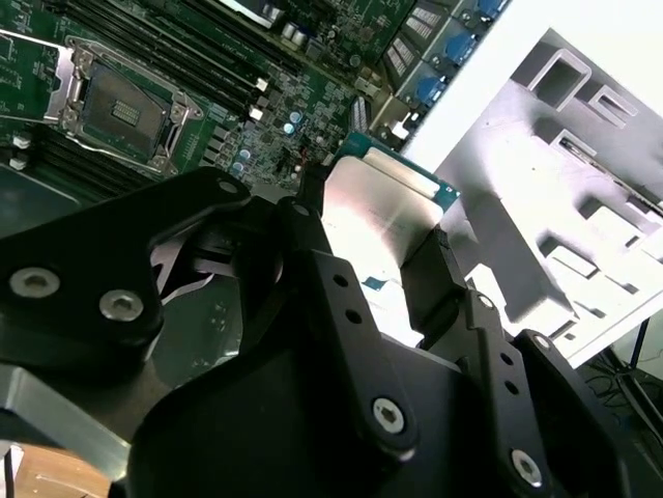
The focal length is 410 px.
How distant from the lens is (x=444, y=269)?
0.132 metres

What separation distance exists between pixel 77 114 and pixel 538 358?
0.340m

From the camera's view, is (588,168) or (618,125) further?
(588,168)

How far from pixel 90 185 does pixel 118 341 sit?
13.15 inches

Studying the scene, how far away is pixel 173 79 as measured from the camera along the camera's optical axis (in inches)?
11.47

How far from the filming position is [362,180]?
14.3cm

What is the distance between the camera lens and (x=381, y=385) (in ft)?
0.224

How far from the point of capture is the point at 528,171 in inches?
13.24

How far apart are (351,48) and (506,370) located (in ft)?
0.818

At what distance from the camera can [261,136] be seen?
31.3 cm

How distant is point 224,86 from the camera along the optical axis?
29.3cm

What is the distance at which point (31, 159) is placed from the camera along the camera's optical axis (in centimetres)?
32.1

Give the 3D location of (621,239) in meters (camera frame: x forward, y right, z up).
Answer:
(0.359, 0.257, 0.007)

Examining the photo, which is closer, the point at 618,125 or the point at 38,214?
the point at 618,125

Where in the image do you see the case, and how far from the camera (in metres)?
(122, 104), 0.302 metres

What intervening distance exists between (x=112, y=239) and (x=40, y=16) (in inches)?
11.52

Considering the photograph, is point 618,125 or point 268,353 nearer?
point 268,353

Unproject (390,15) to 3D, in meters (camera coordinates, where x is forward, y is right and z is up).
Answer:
(0.266, 0.039, 0.152)
